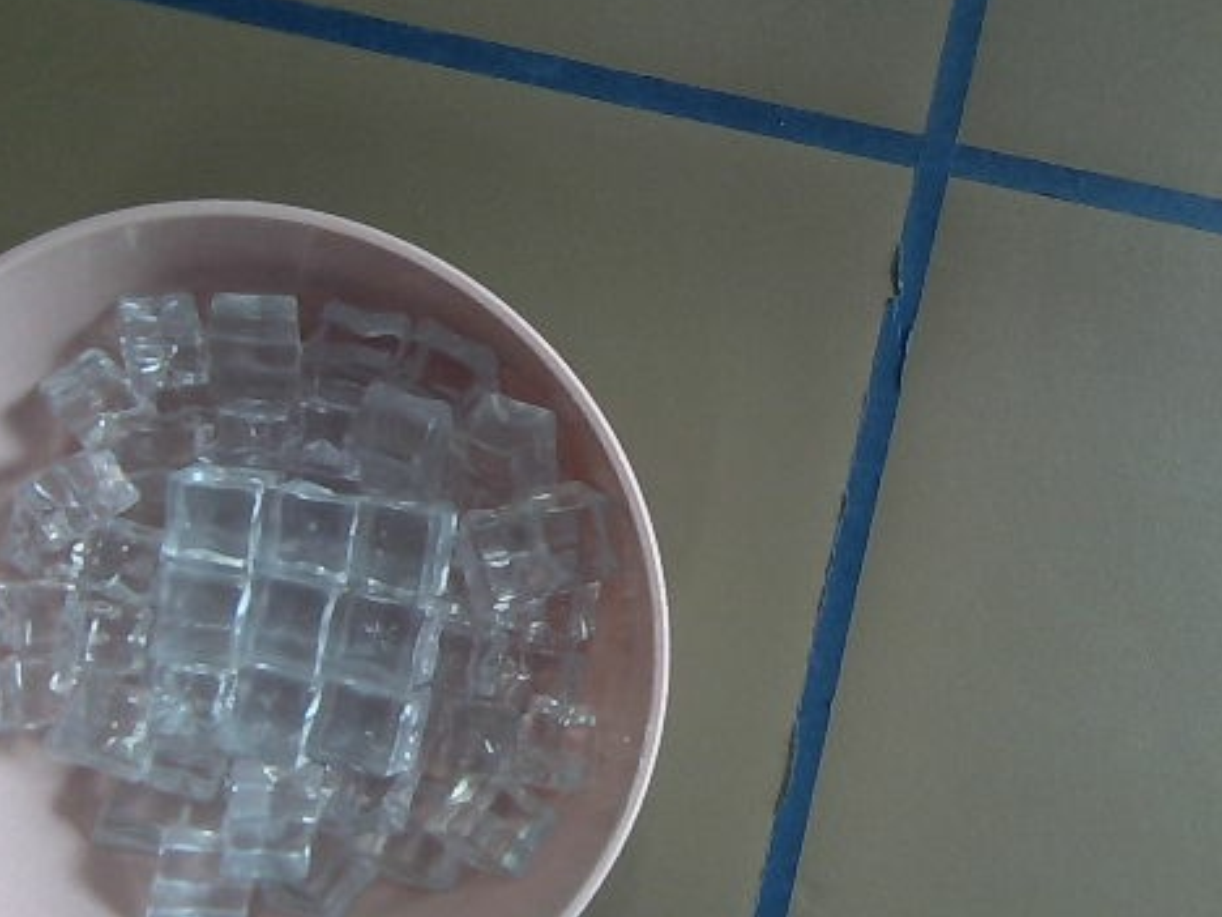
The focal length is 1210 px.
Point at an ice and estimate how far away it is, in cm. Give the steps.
Position in the image: (92, 395)
Endpoints: (63, 367), (118, 422)
Size in the image = √((118 - 63)² + (422 - 367)²) = 78 px
True size ≈ 2.0 cm
Depth = focal length · true size / size in the image = 1210 · 2.0 / 78 = 31.0 cm
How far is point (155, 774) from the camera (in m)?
0.320
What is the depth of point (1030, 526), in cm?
37.2
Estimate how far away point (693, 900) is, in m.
0.374
